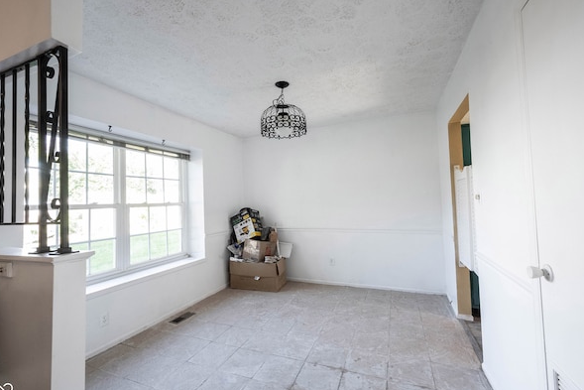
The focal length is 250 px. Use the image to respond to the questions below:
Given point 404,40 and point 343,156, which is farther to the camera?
point 343,156

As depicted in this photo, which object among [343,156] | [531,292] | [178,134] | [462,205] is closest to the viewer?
[531,292]

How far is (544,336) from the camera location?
3.33 feet

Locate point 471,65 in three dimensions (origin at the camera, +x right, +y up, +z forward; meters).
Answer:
(1.30, 0.93, 1.76)

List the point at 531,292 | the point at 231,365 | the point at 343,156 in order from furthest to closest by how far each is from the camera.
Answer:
the point at 343,156
the point at 231,365
the point at 531,292

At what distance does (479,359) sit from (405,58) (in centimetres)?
253

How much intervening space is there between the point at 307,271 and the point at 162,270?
83.9 inches

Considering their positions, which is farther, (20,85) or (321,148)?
(321,148)

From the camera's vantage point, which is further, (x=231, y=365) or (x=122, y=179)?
(x=122, y=179)

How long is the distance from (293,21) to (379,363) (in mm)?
2597

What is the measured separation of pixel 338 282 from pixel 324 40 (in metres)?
3.26

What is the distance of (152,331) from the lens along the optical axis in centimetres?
260

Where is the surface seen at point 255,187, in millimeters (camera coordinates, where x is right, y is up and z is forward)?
(-642, 143, 4396)

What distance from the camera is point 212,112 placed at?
318 cm

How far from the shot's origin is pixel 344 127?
382cm

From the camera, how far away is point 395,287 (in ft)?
11.6

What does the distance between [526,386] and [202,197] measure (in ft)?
11.4

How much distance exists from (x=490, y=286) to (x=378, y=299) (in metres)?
1.78

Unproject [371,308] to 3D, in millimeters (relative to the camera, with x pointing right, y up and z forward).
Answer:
(967, -1370, 2992)

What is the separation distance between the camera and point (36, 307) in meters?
1.10

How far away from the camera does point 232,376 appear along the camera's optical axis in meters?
1.88

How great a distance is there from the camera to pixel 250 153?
4.42 meters

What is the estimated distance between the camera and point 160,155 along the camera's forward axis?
3.19 meters
